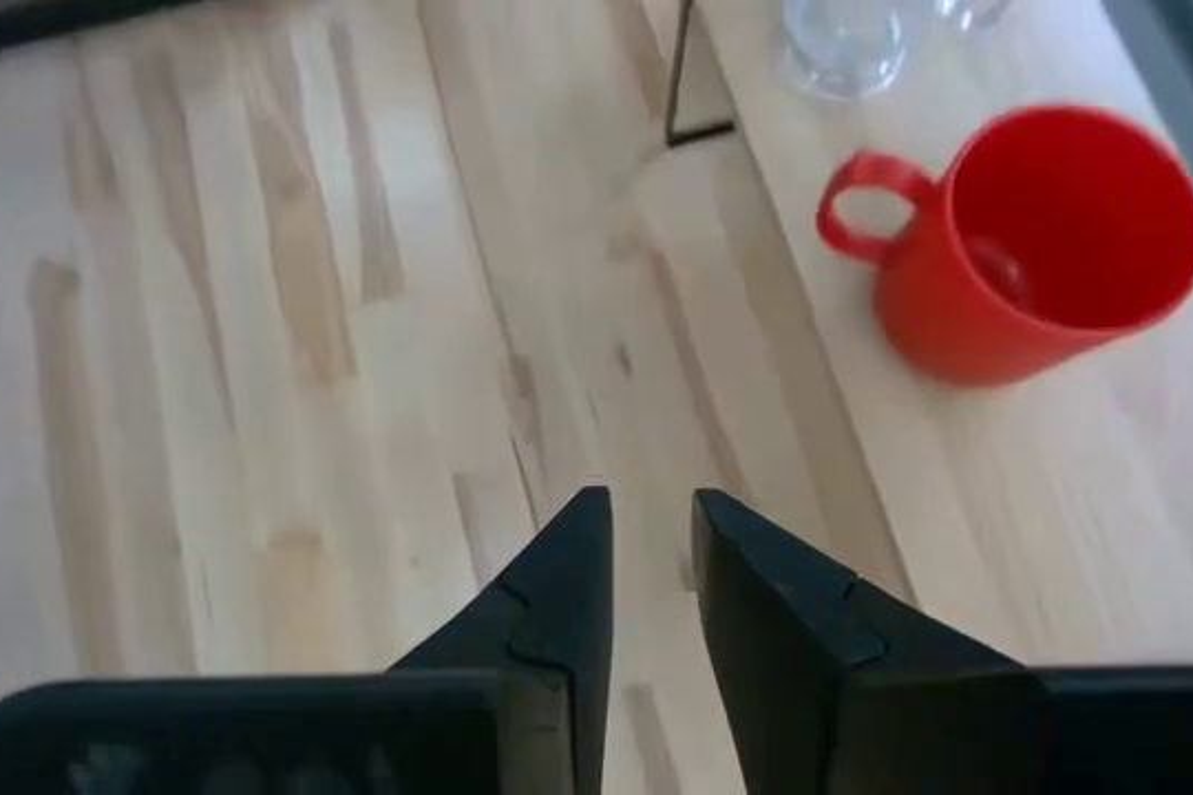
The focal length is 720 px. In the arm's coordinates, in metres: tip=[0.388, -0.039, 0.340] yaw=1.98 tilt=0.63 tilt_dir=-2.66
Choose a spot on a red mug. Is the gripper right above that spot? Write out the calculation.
Red mug: at (1041, 257)
Spot straight below the gripper: (647, 573)
Error right in the image ≈ 0.164 m
Error up in the image ≈ 0.125 m
Image right, in the arm's axes = (cos(yaw), sin(yaw)) = (cos(1.98), sin(1.98)) = (-0.398, 0.917)
Image up, in the arm's axes = (-sin(yaw), cos(yaw)) = (-0.917, -0.398)
Move = error right × image right + error up × image up = 0.164 × (-0.398, 0.917) + 0.125 × (-0.917, -0.398) = (-0.180, 0.101) m
Target = tip + move = (0.388, -0.039) + (-0.180, 0.101) = (0.208, 0.062) m
Length of the move = √((-0.180)² + 0.101²) = 0.206 m
Lined up (within 0.02 m)? 0.206 ≥ 0.02, so no
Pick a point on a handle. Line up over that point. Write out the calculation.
Handle: at (875, 168)
Spot straight below the gripper: (647, 573)
Error right in the image ≈ 0.083 m
Error up in the image ≈ 0.138 m
Image right, in the arm's axes = (cos(yaw), sin(yaw)) = (cos(1.98), sin(1.98)) = (-0.398, 0.917)
Image up, in the arm's axes = (-sin(yaw), cos(yaw)) = (-0.917, -0.398)
Move = error right × image right + error up × image up = 0.083 × (-0.398, 0.917) + 0.138 × (-0.917, -0.398) = (-0.160, 0.021) m
Target = tip + move = (0.388, -0.039) + (-0.160, 0.021) = (0.228, -0.018) m
Length of the move = √((-0.160)² + 0.021²) = 0.161 m
Already lined up (within 0.02 m)? 0.161 ≥ 0.02, so no
